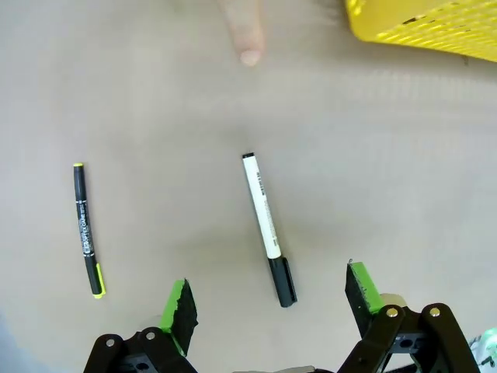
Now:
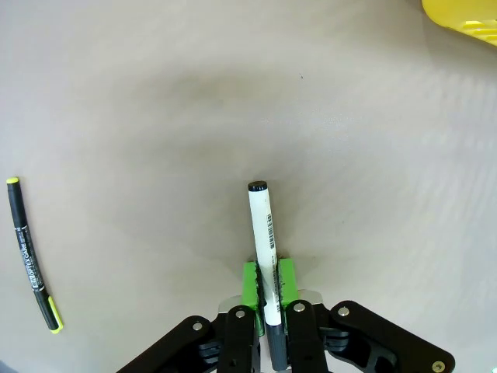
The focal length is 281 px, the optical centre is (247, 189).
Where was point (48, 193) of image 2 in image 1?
[108, 173]
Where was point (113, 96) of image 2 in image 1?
[162, 103]
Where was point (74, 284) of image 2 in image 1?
[122, 247]
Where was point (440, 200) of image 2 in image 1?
[385, 156]
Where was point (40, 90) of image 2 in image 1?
[105, 101]
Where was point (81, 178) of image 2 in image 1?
[136, 159]
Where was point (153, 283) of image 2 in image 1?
[187, 234]
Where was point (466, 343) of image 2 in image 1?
[449, 289]
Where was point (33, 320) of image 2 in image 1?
[74, 295]
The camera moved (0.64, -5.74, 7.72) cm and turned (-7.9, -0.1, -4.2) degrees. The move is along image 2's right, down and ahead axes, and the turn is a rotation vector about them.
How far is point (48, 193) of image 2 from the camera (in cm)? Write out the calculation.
In image 1: (108, 173)
Lens distortion: too large to triangulate
Depth ≈ 15.0 cm
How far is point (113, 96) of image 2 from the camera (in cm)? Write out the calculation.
In image 1: (162, 103)
Lens distortion: too large to triangulate
Depth ≈ 13.2 cm
